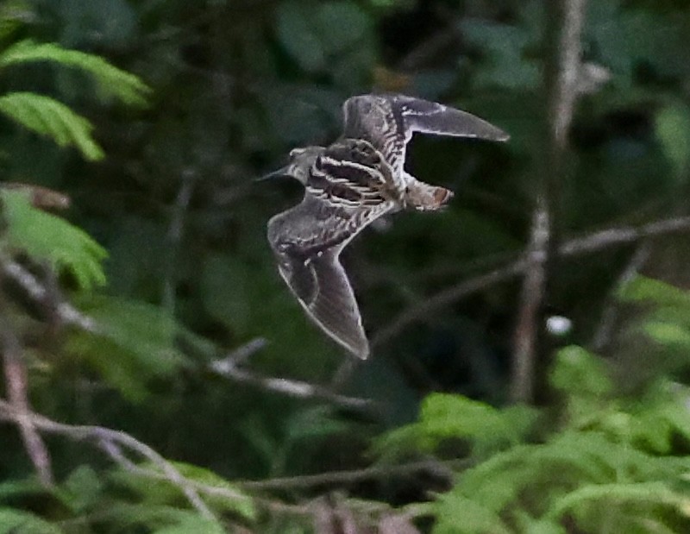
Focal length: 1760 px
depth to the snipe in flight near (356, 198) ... 168 centimetres
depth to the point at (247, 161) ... 199 centimetres
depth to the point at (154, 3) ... 174 centimetres
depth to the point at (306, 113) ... 186 centimetres
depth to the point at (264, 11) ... 186 centimetres
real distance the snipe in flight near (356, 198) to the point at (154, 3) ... 29 centimetres
